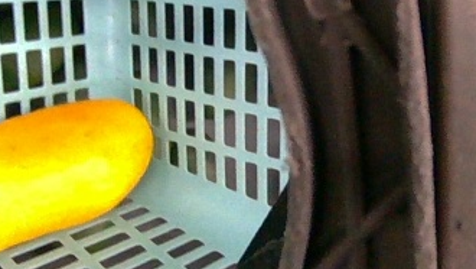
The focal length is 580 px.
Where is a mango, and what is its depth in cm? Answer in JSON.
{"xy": [52, 168], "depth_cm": 27.4}
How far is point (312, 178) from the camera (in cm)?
7.4
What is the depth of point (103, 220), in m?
0.31
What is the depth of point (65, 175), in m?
0.28
